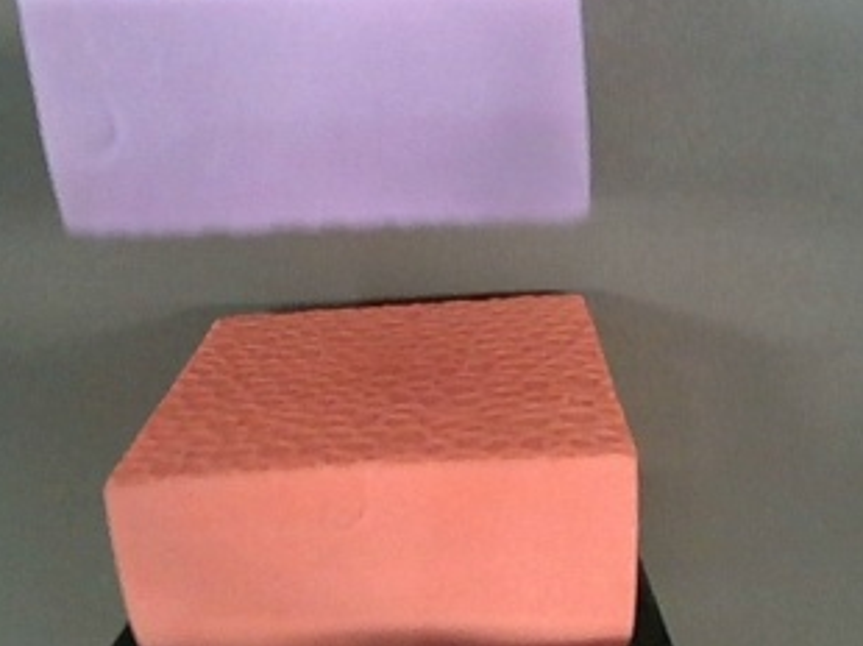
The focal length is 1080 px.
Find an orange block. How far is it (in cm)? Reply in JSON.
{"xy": [374, 502], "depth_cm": 11.9}
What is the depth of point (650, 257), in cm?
17.8
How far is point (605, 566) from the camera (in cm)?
12.1
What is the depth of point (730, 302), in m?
0.180
